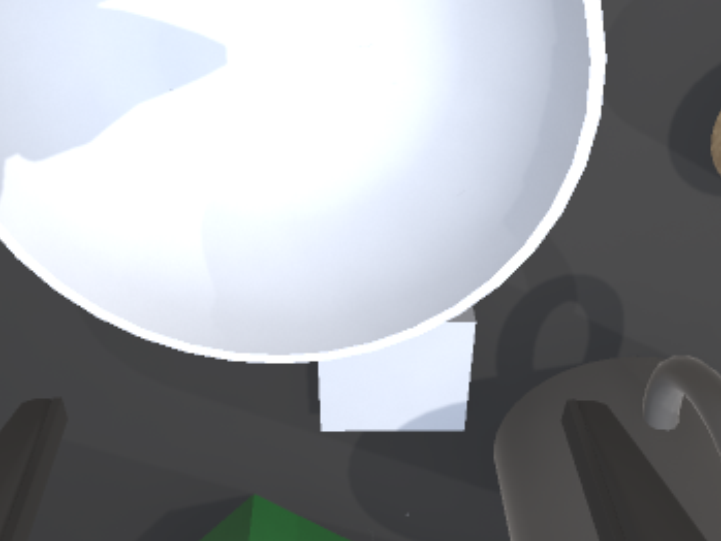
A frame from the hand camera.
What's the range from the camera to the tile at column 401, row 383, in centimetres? 25.0 cm
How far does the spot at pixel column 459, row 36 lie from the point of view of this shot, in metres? 0.181 m
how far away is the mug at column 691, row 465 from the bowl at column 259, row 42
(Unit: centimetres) 16.4 cm
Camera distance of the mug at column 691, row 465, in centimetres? 22.3 cm
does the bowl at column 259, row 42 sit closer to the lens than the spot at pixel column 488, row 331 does yes
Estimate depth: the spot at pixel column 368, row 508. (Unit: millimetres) 303 mm
